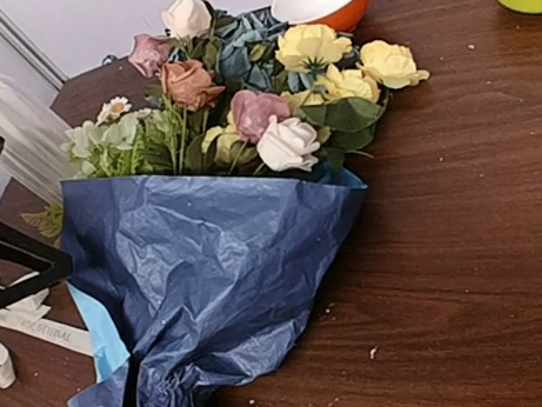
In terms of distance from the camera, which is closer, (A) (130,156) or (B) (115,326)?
(B) (115,326)

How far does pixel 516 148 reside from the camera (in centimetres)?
32.5

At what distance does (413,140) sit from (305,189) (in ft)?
0.46

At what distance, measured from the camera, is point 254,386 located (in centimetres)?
33.1

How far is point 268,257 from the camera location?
28.2cm

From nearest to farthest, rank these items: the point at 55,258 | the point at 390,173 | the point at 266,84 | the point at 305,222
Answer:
1. the point at 305,222
2. the point at 55,258
3. the point at 390,173
4. the point at 266,84

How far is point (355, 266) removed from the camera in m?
0.34

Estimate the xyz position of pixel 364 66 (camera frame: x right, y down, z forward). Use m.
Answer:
(0.083, -0.123, 0.404)

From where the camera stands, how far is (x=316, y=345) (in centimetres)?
32.4

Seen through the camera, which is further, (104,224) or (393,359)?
(104,224)

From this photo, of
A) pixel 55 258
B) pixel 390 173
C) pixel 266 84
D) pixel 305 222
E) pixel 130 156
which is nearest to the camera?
pixel 305 222

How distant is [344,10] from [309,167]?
204mm

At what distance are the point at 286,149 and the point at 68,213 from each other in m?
0.20

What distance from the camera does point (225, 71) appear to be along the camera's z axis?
0.46 metres

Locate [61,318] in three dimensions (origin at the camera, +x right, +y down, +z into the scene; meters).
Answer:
(-0.240, 0.128, 0.487)

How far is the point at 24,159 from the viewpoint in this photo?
42.8cm

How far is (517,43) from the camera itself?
376 mm

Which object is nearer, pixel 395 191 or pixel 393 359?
pixel 393 359

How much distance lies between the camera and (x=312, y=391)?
307 mm

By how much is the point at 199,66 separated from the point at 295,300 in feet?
0.67

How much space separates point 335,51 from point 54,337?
41.9 cm

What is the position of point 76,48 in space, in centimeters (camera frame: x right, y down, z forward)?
(-38.6, -29.9, 83.5)

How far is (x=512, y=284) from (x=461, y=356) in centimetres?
5.9
